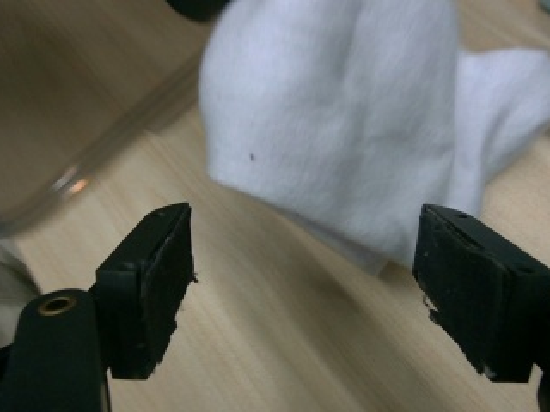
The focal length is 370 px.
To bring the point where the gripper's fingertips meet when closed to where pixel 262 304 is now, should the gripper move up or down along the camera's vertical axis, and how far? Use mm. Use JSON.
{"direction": "down", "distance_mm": 32}

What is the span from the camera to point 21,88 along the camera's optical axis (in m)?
0.199

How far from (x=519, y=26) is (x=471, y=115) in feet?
0.198

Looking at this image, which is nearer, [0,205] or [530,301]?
[530,301]

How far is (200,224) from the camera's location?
0.159 m

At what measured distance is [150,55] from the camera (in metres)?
0.190

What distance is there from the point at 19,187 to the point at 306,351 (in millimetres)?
155

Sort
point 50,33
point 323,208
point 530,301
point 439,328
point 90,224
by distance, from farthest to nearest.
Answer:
point 50,33
point 90,224
point 439,328
point 323,208
point 530,301

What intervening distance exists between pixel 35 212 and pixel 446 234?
0.175m

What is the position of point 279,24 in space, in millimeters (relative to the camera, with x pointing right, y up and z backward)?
(1, 45, -92)

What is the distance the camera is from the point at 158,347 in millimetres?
72

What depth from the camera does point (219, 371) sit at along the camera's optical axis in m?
0.140

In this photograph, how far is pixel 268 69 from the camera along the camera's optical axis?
0.092 metres

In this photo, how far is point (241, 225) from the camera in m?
0.155

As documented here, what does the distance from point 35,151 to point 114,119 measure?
0.044 meters

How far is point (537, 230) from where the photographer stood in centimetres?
13.6

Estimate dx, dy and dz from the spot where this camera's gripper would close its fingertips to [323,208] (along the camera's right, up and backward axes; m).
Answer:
(0.006, 0.006, 0.006)

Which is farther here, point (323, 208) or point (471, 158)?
point (471, 158)

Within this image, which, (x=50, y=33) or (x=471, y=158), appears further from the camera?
(x=50, y=33)

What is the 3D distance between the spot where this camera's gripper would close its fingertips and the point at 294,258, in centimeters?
3.8

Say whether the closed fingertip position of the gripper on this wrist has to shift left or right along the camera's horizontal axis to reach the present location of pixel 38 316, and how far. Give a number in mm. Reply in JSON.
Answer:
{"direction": "left", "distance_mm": 47}

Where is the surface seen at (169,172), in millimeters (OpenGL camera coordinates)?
(-48, 15, -168)

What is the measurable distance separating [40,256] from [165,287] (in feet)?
0.412

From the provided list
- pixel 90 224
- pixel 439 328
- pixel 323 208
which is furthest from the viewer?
pixel 90 224

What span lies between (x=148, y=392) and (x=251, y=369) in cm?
4.2

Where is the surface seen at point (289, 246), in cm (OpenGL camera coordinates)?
(0.6, -1.6, -15.0)

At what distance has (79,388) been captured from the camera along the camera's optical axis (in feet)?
0.159
